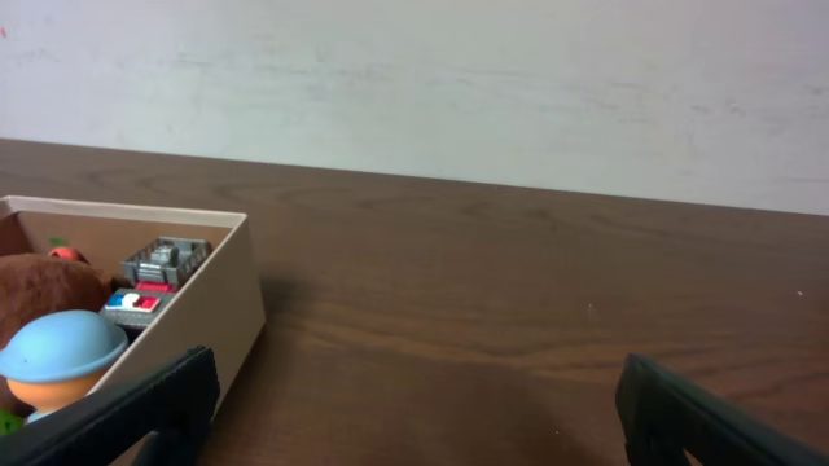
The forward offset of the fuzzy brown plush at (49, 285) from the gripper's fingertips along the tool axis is 144 millimeters.
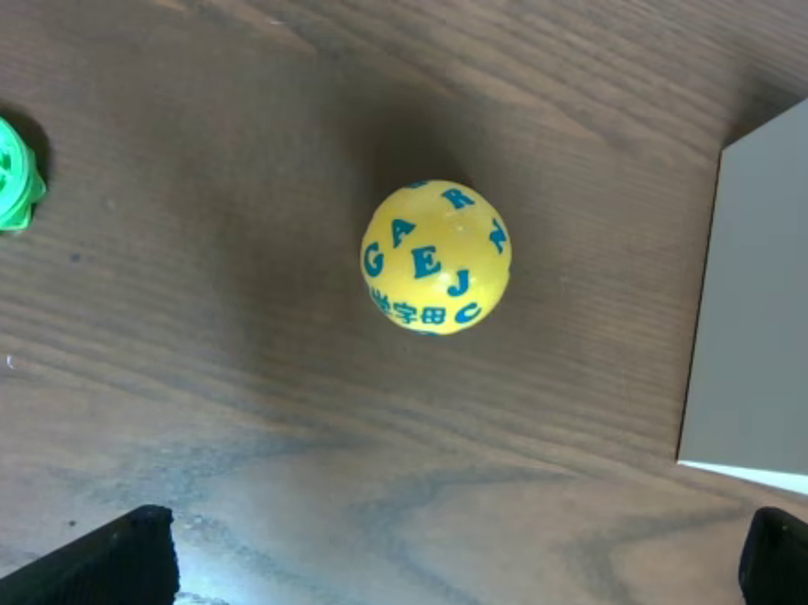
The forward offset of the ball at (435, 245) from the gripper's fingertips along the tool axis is 151 millimeters.
